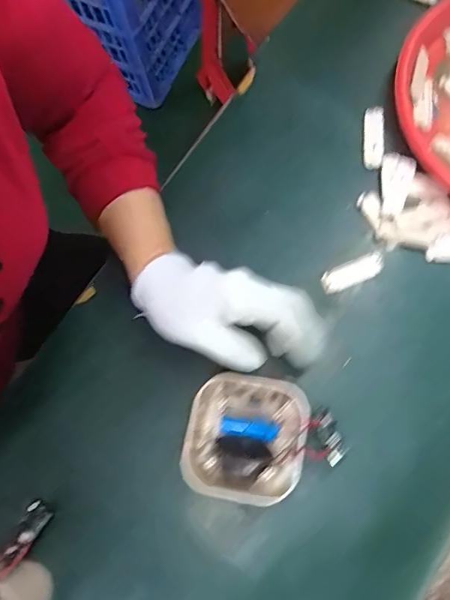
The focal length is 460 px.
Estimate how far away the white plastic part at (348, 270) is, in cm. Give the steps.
Edge pixels: (322, 286), (383, 259)
True span ~ 6.3 cm
Span in pixels = sqrt((383 - 322)**2 + (286 - 259)**2) = 67 px
Depth = focal length * true span / span in pixels = 460 * 6.3 / 67 = 43.3 cm
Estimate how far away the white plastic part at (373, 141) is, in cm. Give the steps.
Edge pixels: (373, 107), (373, 169)
True span ~ 6.5 cm
Span in pixels = 169 - 107 = 62 px
Depth = focal length * true span / span in pixels = 460 * 6.5 / 62 = 48.2 cm
